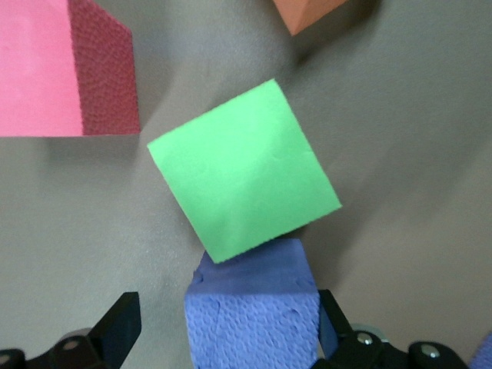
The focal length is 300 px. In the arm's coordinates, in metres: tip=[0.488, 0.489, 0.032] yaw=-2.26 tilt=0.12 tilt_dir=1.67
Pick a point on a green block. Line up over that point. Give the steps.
Green block: pixel (242, 169)
Going straight down, the gripper lands at: (228, 294)
Offset right in the picture ≈ 0.011 m
Offset up in the picture ≈ 0.074 m
Picture right, in the arm's axes = (cos(yaw), sin(yaw)) = (cos(-2.26), sin(-2.26)) = (-0.636, -0.772)
Picture up, in the arm's axes = (-sin(yaw), cos(yaw)) = (0.772, -0.636)
Move = offset right × picture right + offset up × picture up = 0.011 × (-0.636, -0.772) + 0.074 × (0.772, -0.636) = (0.050, -0.056) m
New position = tip + move = (0.488, 0.489) + (0.050, -0.056) = (0.538, 0.433) m
Length of the move = √(0.050² + (-0.056)²) = 0.075 m
Lined up before moving (within 0.02 m)? 0.075 ≥ 0.02, so no
